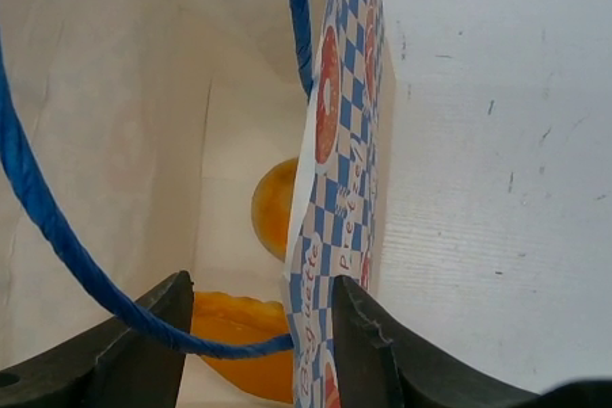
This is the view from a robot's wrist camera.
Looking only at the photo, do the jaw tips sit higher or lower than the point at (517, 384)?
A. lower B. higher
B. higher
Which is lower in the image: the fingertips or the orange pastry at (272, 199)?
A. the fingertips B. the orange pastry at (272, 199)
A. the fingertips
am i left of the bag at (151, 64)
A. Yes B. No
B. No
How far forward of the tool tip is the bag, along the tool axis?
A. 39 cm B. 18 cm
B. 18 cm
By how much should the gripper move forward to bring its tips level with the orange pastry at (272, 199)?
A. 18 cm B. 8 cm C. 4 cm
A. 18 cm
